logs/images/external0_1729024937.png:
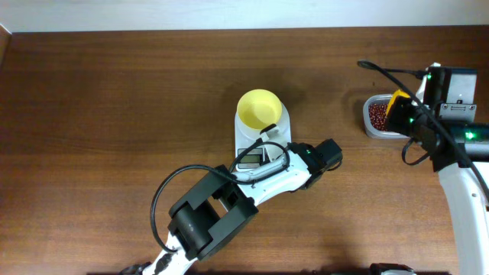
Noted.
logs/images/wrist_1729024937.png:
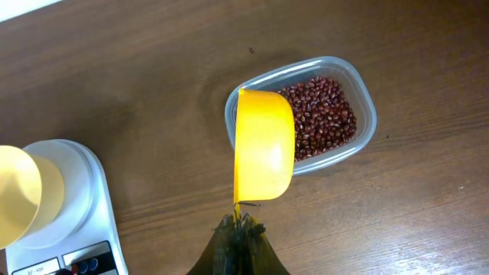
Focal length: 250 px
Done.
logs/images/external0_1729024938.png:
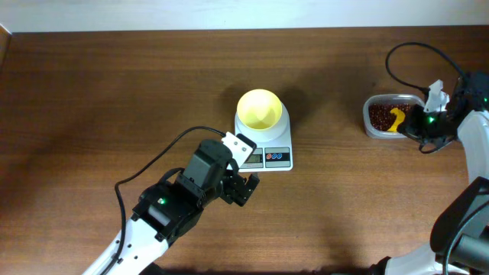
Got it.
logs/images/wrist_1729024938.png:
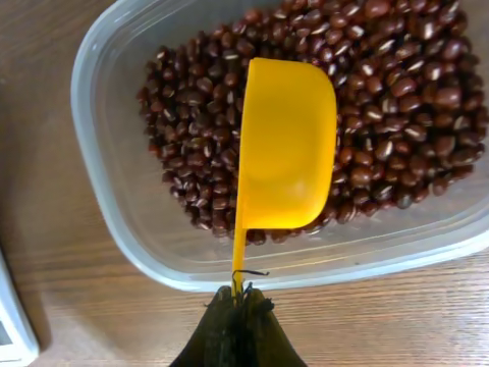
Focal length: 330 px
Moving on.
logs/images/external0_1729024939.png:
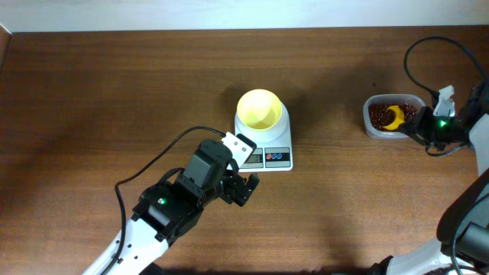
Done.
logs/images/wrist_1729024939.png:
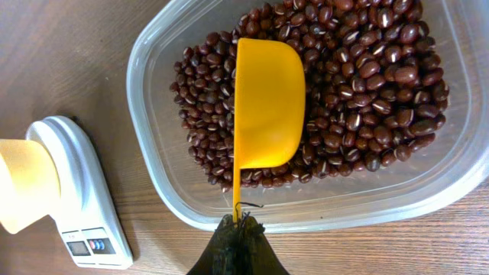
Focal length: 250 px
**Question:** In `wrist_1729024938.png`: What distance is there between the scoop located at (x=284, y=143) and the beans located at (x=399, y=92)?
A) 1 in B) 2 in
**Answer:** B

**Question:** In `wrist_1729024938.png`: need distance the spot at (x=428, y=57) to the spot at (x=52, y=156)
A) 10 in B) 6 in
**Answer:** A

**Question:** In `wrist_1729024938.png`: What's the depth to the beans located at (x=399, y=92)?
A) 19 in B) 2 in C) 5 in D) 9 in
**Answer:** C

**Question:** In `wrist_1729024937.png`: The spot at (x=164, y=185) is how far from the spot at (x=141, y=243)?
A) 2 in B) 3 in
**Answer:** B

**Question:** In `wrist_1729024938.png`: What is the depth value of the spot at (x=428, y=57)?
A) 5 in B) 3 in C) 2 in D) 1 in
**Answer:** A

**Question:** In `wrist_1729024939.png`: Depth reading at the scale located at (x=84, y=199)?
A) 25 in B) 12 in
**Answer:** B

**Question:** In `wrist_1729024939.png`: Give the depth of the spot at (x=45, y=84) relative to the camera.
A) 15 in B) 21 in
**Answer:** A

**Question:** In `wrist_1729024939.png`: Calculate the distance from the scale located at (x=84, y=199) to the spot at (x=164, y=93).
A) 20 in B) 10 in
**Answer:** B

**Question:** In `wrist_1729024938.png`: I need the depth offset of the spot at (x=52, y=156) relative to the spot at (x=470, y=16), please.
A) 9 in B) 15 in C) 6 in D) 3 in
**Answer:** C

